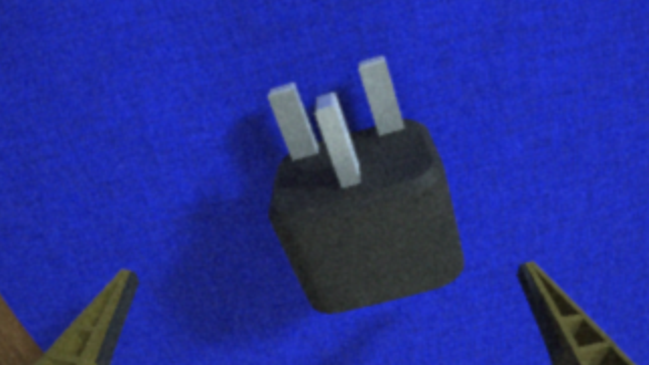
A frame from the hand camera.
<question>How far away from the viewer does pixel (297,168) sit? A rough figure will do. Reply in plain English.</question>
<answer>From where the picture was taken, pixel (297,168) is about 11 cm away.</answer>
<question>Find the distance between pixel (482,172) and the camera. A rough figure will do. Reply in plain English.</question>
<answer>The camera depth at pixel (482,172) is 13 cm.</answer>
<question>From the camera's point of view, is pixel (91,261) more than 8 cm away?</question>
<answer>yes</answer>
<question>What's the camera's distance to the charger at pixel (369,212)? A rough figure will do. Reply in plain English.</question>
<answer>Relative to the camera, the charger at pixel (369,212) sits at a depth of 10 cm.</answer>
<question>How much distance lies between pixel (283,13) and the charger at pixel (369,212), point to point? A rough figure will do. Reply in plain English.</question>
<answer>The Euclidean distance from pixel (283,13) to the charger at pixel (369,212) measures 5 cm.</answer>
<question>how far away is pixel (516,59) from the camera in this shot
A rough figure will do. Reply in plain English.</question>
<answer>The camera depth at pixel (516,59) is 11 cm.</answer>
